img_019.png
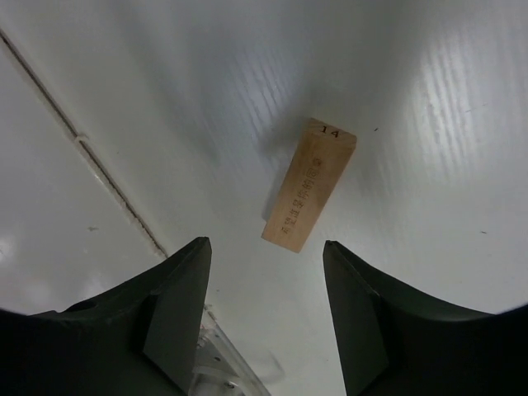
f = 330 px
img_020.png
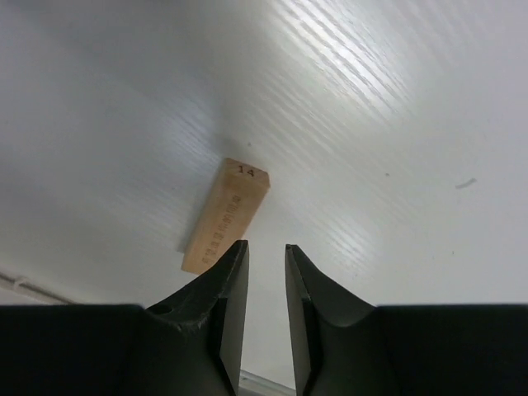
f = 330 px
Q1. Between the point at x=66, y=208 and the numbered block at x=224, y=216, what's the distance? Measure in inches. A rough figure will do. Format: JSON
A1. {"estimate_in": 4}

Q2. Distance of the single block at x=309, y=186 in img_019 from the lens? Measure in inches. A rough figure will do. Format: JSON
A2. {"estimate_in": 6}

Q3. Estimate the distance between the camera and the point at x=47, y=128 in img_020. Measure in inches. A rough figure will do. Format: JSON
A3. {"estimate_in": 6}

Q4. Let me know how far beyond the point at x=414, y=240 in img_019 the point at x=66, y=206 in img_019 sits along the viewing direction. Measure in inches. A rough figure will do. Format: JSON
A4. {"estimate_in": 2}

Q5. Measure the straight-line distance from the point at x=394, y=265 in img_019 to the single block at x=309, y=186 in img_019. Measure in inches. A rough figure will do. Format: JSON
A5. {"estimate_in": 3}

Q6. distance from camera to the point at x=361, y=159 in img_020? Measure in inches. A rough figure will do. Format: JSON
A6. {"estimate_in": 7}

